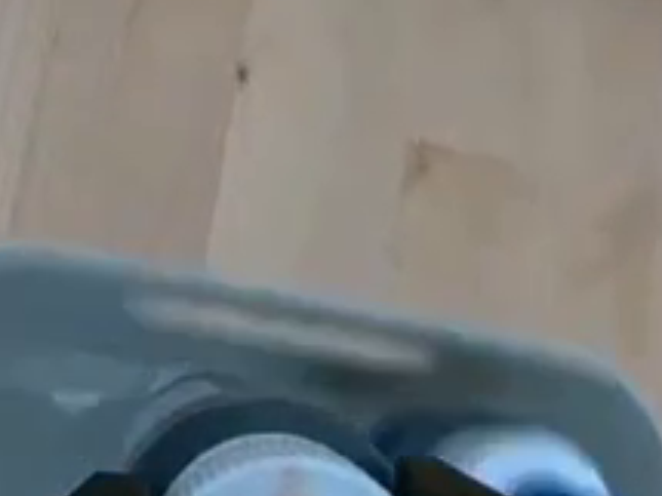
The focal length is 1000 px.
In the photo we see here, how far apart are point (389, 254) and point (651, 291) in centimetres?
7.2

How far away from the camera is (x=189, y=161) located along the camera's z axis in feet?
0.78

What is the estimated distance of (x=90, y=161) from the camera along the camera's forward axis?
8.99 inches

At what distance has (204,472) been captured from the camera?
0.09m

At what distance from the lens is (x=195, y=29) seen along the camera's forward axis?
0.796 feet

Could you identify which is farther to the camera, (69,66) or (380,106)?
(380,106)

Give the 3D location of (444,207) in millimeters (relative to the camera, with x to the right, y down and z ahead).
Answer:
(27, -9, 256)

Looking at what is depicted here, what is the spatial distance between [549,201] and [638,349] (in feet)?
0.15

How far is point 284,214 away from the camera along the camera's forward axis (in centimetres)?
24.2

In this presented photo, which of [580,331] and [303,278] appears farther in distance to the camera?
[580,331]

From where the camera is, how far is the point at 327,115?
0.820ft

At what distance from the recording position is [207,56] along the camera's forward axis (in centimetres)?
24.2

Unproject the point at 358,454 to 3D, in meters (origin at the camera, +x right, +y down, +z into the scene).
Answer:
(0.003, 0.021, 0.103)

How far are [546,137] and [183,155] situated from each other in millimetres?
96

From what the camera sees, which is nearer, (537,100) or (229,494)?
(229,494)

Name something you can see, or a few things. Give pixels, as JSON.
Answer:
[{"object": "blue-tipped bottle", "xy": [540, 482]}]

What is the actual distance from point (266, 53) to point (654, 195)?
0.11m

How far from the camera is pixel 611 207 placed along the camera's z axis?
272mm
